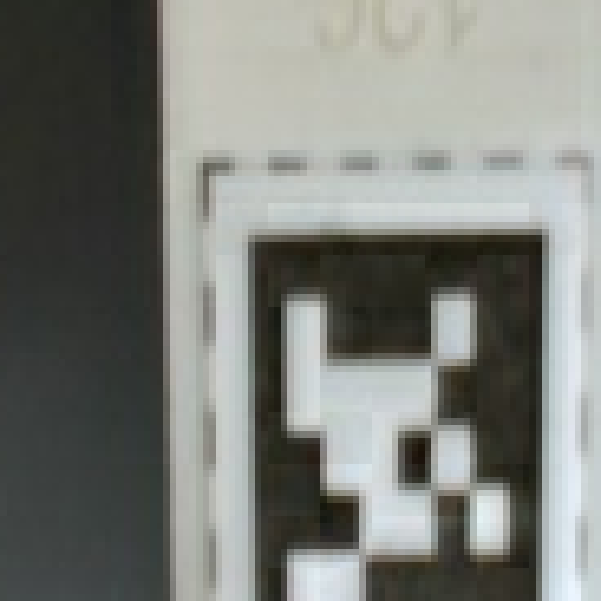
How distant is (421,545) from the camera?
10.2 centimetres

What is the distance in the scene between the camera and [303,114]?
0.10 metres

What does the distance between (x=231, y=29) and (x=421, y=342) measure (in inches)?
0.98

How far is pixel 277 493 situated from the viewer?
10.2 cm

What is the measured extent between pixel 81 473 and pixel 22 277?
0.01 metres

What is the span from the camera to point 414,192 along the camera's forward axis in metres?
0.10

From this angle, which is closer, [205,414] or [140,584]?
[205,414]

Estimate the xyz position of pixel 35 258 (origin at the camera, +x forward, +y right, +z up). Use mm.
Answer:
(118, -30, 3)

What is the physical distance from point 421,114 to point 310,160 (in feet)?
0.04

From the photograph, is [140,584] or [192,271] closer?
[192,271]

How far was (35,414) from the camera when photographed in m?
0.12

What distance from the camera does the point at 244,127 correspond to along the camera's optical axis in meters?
0.10

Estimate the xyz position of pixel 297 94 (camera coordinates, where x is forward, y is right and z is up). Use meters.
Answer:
(0.098, 0.000, 0.011)

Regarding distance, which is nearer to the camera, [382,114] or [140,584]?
[382,114]

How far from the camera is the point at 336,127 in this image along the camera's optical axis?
0.322 feet

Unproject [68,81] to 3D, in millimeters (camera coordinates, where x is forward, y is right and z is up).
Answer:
(115, -26, 14)

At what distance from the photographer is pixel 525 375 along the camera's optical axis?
0.10 metres

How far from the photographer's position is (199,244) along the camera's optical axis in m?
0.10

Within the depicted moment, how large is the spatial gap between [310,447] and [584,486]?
0.03 m
